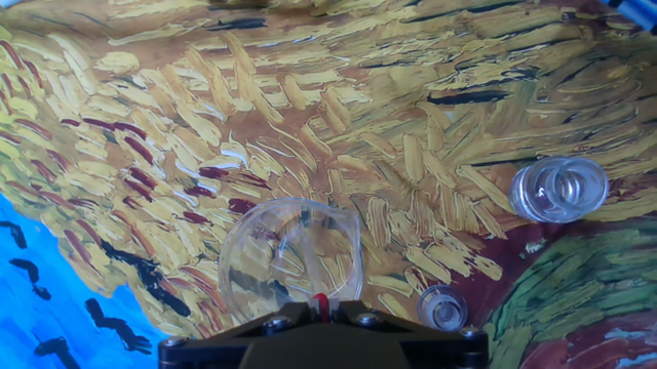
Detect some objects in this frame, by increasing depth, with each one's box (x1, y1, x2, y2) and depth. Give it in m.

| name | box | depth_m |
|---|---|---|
| small clear glass vial | [509, 157, 609, 223] | 0.298 |
| small clear glass vial | [418, 285, 468, 332] | 0.362 |

